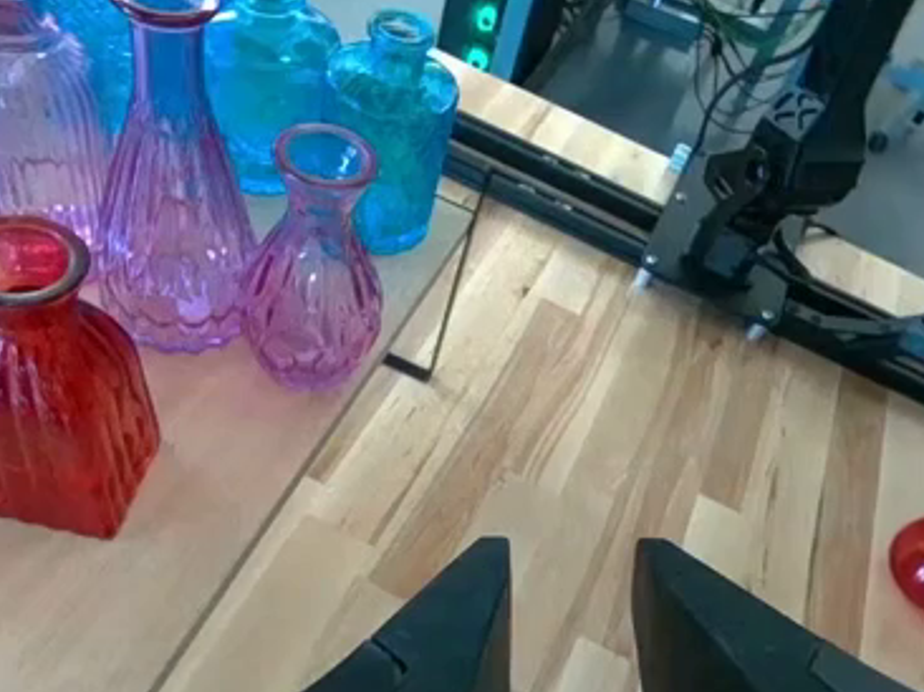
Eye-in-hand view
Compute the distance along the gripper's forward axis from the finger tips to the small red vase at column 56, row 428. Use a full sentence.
For the fingertips to be even with the small red vase at column 56, row 428, the arm must advance 14.5cm.
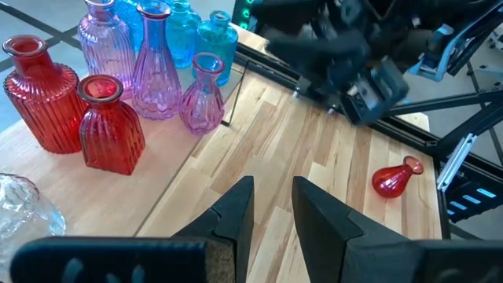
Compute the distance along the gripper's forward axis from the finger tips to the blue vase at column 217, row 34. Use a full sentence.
For the fingertips to be even with the blue vase at column 217, row 34, the arm must advance 30.0cm.
